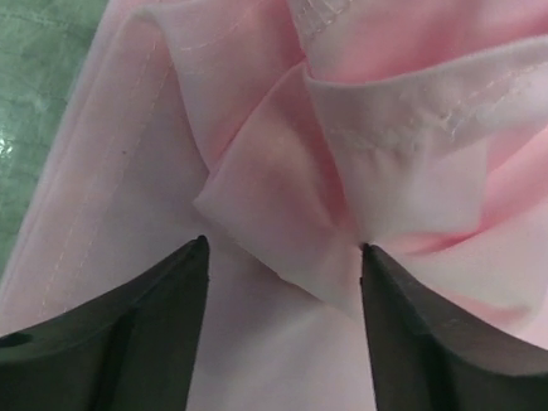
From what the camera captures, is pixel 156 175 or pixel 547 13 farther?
pixel 156 175

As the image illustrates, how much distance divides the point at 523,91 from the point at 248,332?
0.12 meters

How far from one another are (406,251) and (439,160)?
3.4 centimetres

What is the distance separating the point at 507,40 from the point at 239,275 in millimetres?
111

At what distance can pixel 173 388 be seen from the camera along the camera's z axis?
11.4cm

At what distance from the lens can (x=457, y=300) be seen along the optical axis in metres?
0.15

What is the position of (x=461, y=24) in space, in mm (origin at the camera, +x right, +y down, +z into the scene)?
(41, -40, 104)

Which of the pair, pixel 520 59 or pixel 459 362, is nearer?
pixel 459 362

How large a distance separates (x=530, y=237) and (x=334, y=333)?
0.08 metres

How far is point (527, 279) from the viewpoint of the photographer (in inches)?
6.02

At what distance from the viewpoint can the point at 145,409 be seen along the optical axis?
0.10 m

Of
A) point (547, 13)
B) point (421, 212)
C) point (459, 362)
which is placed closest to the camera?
point (459, 362)

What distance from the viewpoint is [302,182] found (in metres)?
0.15

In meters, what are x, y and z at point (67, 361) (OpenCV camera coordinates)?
(-0.027, 0.020, 0.065)

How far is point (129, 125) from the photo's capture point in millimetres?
142

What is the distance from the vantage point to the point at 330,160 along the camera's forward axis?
148 millimetres

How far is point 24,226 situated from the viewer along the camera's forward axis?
14.3 cm

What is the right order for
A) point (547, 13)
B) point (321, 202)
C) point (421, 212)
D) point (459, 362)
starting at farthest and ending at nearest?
point (321, 202) > point (421, 212) > point (547, 13) > point (459, 362)

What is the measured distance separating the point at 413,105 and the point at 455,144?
1.7 centimetres

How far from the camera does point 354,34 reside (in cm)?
11.0

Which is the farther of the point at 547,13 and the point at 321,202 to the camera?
the point at 321,202

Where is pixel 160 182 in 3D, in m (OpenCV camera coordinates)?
(-0.034, -0.007, 0.151)

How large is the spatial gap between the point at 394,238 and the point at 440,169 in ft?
0.09
